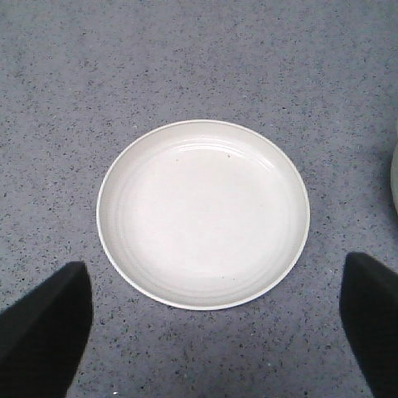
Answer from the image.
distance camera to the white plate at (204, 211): 39.9 centimetres
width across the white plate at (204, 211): 19.4 centimetres
